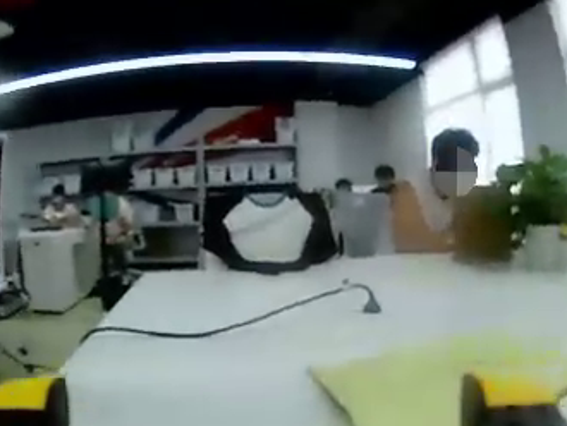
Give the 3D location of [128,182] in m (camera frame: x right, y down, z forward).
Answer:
(-1.711, -0.339, 3.693)

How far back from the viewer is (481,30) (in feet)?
9.706

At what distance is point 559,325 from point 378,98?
5.633m

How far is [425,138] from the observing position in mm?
4378

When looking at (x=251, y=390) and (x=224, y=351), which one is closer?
(x=251, y=390)

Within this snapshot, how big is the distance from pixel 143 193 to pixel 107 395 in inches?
203.55

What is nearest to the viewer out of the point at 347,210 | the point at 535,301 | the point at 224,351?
the point at 224,351

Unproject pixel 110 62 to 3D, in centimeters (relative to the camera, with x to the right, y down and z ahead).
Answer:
(-190.1, -169.0, 341.4)

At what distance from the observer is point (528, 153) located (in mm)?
2580

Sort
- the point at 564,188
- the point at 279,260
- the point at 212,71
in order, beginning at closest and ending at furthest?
the point at 564,188, the point at 279,260, the point at 212,71

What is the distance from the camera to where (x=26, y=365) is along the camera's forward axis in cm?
167.7

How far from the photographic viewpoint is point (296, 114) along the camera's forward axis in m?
5.446

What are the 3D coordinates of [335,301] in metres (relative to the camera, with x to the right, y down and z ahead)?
(0.117, 0.194, 0.771)

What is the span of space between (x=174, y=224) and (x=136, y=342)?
445.7cm

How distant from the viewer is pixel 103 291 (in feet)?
10.773

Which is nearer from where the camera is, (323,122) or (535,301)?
(535,301)

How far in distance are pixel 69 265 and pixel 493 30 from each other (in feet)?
15.753

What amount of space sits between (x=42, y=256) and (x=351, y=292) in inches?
122.17

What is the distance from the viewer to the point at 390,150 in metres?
5.356

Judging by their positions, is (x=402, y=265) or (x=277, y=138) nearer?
(x=402, y=265)

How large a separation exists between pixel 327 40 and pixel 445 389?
12.914 feet

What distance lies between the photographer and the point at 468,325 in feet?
1.777

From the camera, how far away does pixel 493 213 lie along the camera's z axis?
99.5 cm
